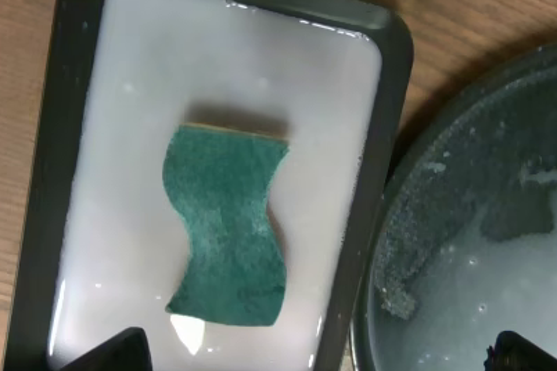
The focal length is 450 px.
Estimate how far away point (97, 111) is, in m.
0.268
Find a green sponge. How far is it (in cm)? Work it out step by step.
Position in the image: (220, 164)
Endpoints: (222, 322), (224, 129)
Apparent size = √((224 − 222)² + (322 − 129)²) = 193 px
Actual size ≈ 11.3 cm
Distance from the camera = focal length × actual size / apparent size = 450 × 11.3 / 193 = 26.3 cm
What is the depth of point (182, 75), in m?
0.272
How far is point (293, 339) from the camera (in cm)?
30.4
